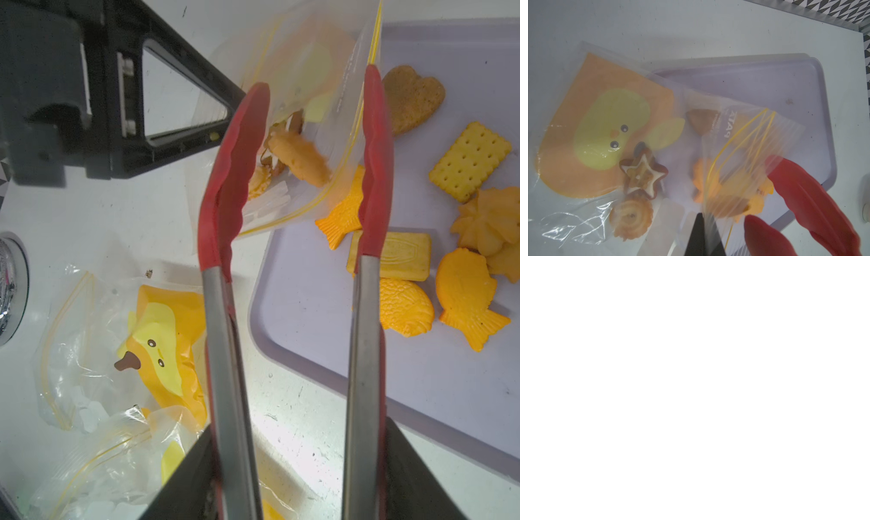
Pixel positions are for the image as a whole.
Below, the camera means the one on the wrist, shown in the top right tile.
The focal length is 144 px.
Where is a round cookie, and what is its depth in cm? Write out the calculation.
Pixel: (631, 219)
Edges: (625, 198), (638, 237)
Size in pixels = √((638 − 625)² + (237 − 198)²) = 41 px
Physical size ≈ 4.1 cm
Distance from the camera = focal length × physical size ÷ size in pixels = 144 × 4.1 ÷ 41 = 14.4 cm
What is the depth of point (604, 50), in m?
0.157
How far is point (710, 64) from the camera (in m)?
0.218
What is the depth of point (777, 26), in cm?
28.6
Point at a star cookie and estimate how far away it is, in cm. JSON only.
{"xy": [643, 175], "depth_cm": 15.1}
